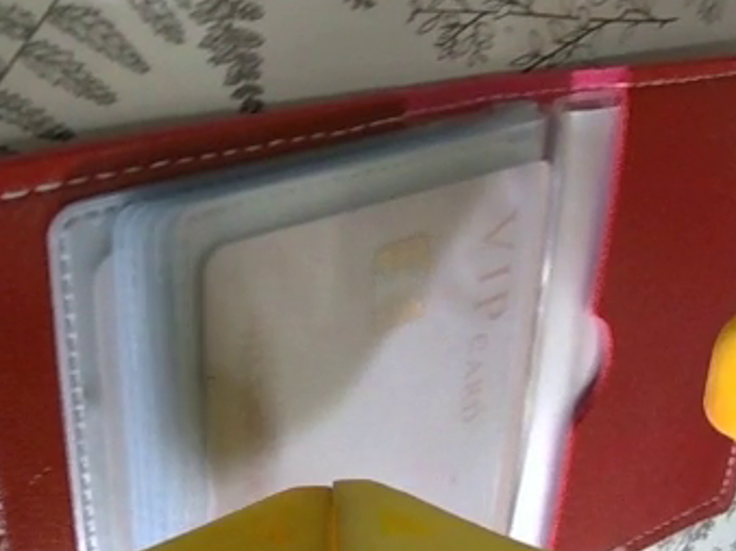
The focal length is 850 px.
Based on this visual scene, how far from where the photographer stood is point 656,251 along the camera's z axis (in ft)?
0.495

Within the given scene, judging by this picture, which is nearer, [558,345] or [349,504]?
[349,504]

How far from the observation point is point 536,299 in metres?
0.127

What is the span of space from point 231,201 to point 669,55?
95mm

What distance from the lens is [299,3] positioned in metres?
0.094

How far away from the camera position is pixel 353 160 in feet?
0.307

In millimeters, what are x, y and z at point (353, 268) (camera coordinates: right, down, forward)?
(-2, -1, 96)

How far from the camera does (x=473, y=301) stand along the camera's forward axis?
0.113 meters

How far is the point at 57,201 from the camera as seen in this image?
0.078 metres

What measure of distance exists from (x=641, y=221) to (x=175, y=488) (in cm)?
9.1

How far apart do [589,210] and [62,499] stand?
0.087 metres

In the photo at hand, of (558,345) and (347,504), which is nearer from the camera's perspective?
(347,504)

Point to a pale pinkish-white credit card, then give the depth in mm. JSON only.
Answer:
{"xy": [377, 347], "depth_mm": 104}

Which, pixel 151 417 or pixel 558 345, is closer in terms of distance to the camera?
pixel 151 417

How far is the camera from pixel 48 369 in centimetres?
8.4

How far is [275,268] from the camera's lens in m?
0.089

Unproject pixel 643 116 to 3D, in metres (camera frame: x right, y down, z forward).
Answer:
(0.043, -0.025, 0.135)

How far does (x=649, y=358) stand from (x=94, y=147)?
0.117 m
